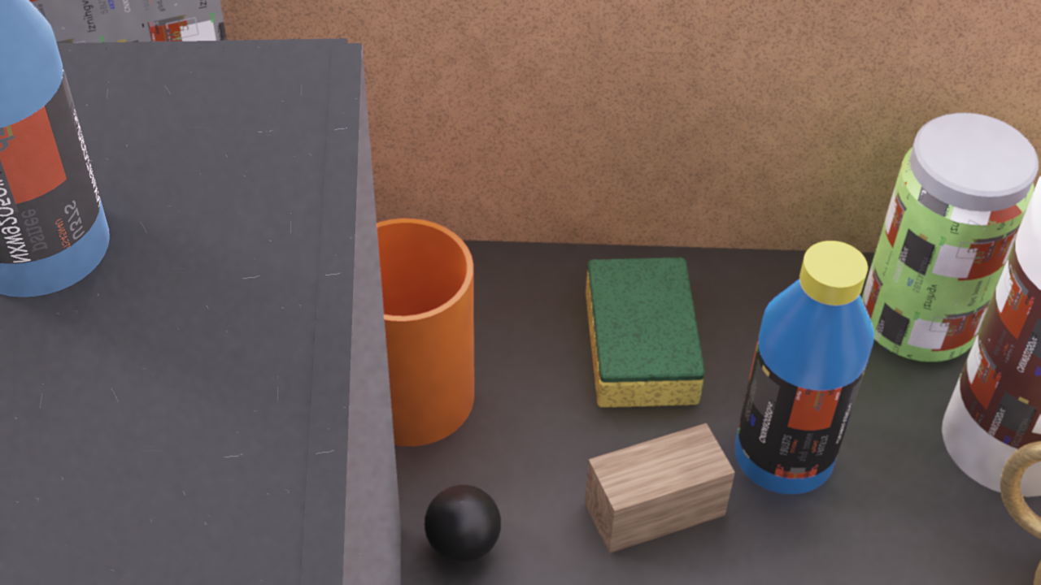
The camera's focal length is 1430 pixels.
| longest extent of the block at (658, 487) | 8 cm |
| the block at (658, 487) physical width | 5 cm |
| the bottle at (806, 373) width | 5 cm |
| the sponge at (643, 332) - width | 6 cm |
